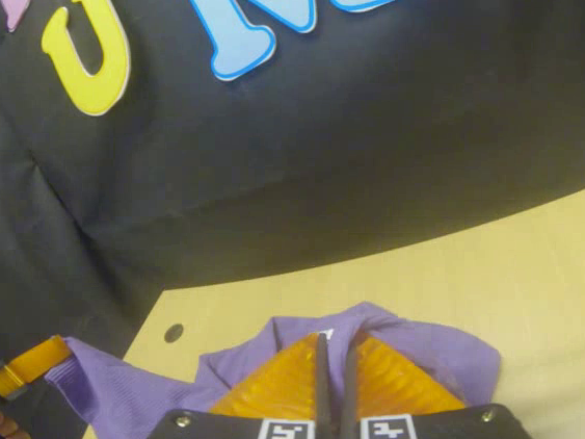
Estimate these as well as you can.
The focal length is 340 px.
the point at x=267, y=267 vs the point at x=424, y=40 closest - the point at x=424, y=40
the point at x=555, y=379 distance from viewpoint - 20 centimeters
the point at x=568, y=173 distance from lens - 33 centimeters
depth reading for the point at x=139, y=389 - 23 centimeters
the point at x=566, y=274 distance from lens - 28 centimeters
lens-to-point at x=349, y=13 distance - 29 centimeters
